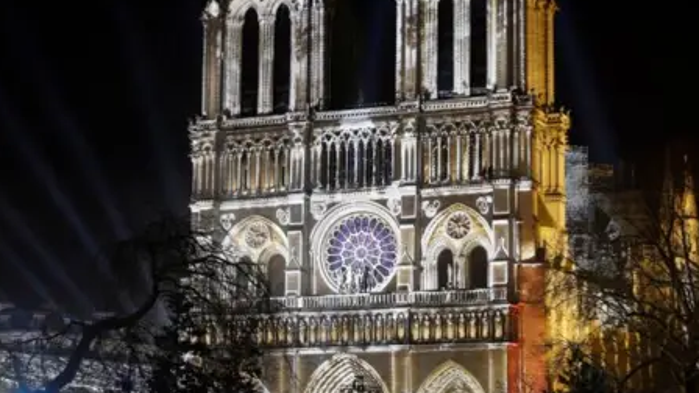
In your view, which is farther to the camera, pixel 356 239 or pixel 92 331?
pixel 356 239

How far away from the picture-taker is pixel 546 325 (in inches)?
2719

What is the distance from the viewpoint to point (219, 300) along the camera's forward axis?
40089 mm

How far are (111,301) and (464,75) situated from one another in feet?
111

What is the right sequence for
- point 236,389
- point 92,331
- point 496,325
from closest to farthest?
1. point 92,331
2. point 236,389
3. point 496,325

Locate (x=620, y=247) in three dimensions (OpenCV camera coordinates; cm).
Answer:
(969, 182, 5803)

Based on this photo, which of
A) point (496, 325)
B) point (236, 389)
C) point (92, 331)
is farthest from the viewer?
point (496, 325)

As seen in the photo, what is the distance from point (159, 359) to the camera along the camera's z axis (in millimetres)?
34864

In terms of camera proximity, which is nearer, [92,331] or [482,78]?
[92,331]

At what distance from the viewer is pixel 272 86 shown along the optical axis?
249 ft

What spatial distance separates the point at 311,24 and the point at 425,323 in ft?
49.1

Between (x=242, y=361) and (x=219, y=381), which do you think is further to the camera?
(x=242, y=361)

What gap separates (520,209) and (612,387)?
2007 centimetres

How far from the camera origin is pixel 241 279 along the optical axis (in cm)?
5463

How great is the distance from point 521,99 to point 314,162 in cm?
1029

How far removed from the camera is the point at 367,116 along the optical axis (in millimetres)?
72813

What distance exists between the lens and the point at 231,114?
75676mm

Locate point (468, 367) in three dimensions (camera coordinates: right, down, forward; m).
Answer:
(5.07, 7.25, 68.99)

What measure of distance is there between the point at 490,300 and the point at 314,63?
1412cm

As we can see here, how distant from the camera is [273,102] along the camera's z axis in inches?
2993

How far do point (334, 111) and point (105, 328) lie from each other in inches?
1590

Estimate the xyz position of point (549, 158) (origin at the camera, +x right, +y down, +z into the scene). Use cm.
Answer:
(899, -171, 7266)

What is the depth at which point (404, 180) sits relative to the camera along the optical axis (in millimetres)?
71357
